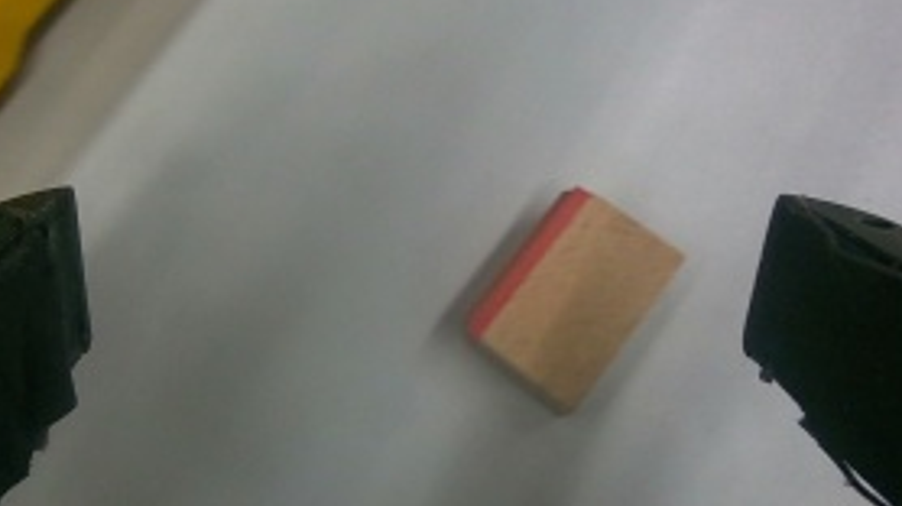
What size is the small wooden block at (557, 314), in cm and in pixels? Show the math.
Physical span ~ 3.5 cm
Edge pixels: (515, 371), (630, 218)
Span in pixels = sqrt((630 - 515)**2 + (371 - 218)**2) = 191 px
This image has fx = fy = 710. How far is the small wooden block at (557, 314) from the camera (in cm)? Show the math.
Distance = focal length * physical span / span in pixels = 710 * 3.5 / 191 = 13.0 cm
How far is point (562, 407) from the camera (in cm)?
12.3
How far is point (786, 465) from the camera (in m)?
0.127
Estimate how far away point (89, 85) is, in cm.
17.4
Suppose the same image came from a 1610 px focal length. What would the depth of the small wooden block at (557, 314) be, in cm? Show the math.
Distance = focal length * physical span / span in pixels = 1610 * 3.5 / 191 = 29.5 cm
